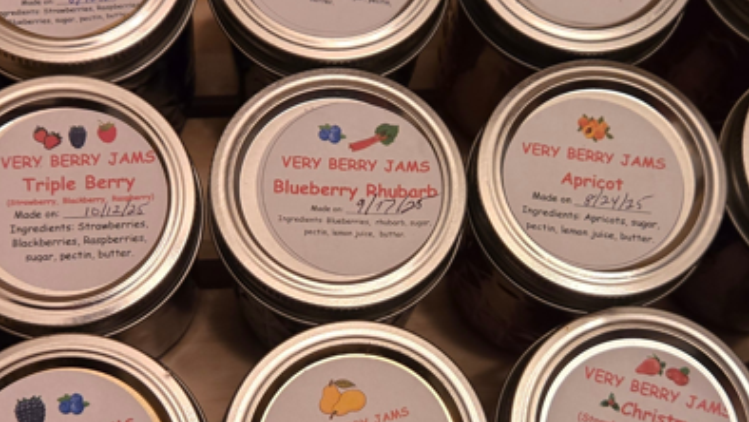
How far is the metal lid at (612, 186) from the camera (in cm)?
32.2
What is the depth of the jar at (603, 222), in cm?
36.1
